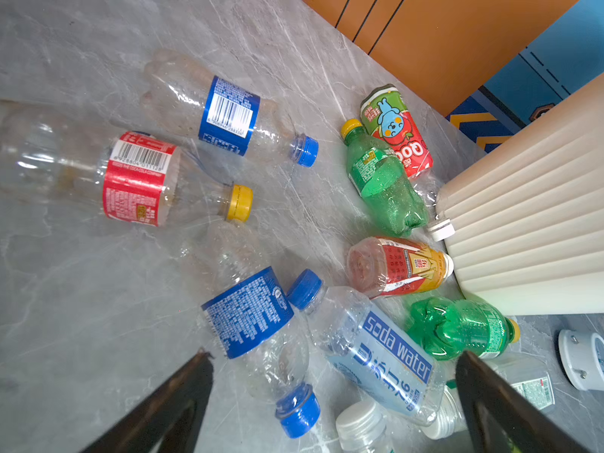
Query: Which object has the smaller distance to the gripper's fingertips, the yellow cap at pixel column 242, row 194 or the green label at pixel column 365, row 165?
Result: the yellow cap
Query: Which object has the smaller distance to the gripper's fingertips, the blue-labelled bottle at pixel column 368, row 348 or the white cap at pixel column 360, row 423?
Result: the blue-labelled bottle
